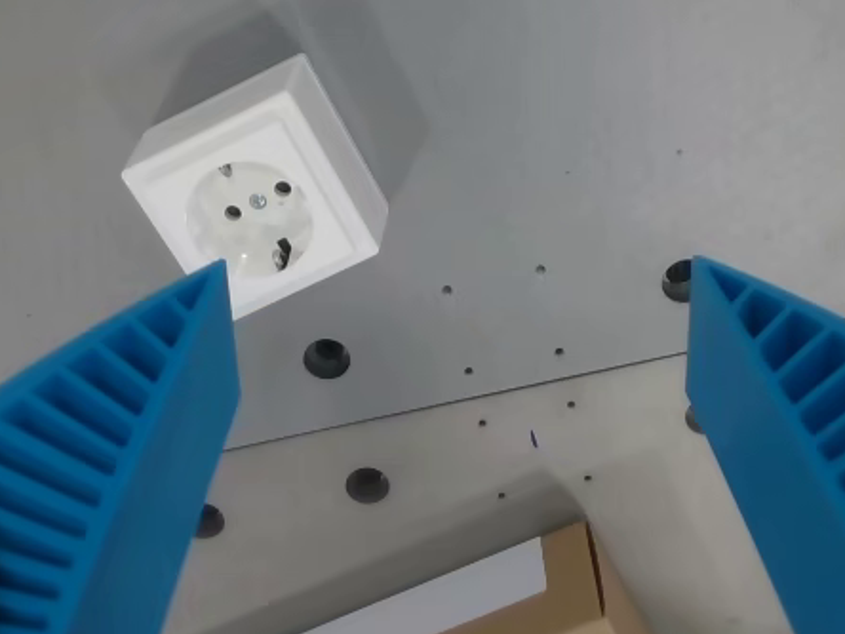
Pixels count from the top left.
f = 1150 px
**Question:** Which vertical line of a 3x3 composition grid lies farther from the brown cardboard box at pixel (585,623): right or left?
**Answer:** left

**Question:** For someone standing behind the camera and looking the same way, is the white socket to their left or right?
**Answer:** left

